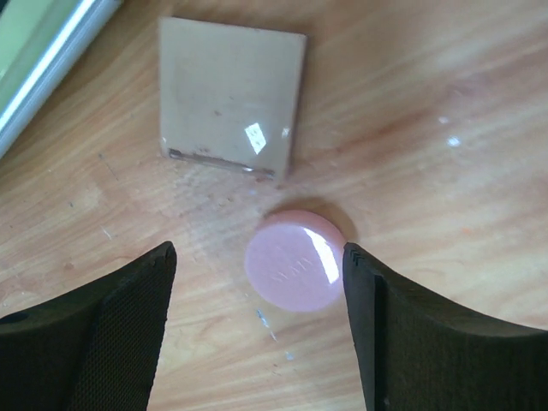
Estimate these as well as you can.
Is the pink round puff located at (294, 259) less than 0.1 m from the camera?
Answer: no
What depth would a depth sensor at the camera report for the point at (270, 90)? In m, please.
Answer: 0.162
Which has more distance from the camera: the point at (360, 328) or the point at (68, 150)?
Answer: point at (68, 150)
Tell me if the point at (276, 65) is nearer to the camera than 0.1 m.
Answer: no
